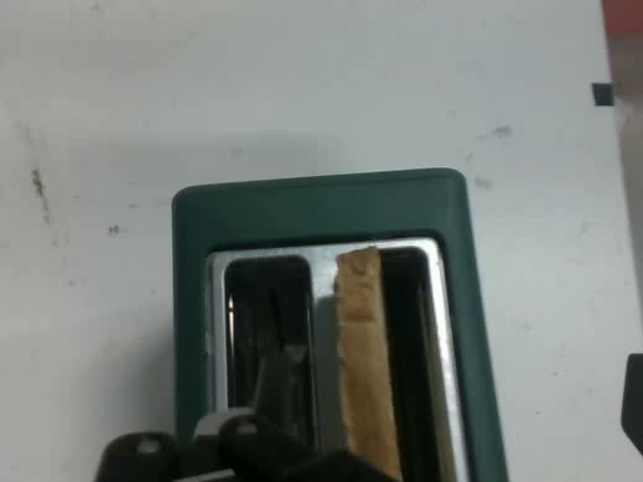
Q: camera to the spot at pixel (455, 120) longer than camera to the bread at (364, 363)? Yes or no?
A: yes
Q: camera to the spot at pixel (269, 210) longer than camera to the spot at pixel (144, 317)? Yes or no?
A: no
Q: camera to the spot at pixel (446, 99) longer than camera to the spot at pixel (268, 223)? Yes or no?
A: yes
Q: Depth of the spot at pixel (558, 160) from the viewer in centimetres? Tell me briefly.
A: Maybe 51.1cm.
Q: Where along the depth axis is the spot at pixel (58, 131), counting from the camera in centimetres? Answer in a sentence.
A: I'd say 51.8cm.
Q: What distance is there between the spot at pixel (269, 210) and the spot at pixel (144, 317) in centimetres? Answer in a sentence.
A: They're about 19.1cm apart.
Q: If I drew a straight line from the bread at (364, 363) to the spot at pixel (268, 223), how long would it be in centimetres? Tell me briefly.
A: 9.4cm or so.
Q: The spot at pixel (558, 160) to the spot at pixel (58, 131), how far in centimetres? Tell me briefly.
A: Around 34.1cm, point to point.
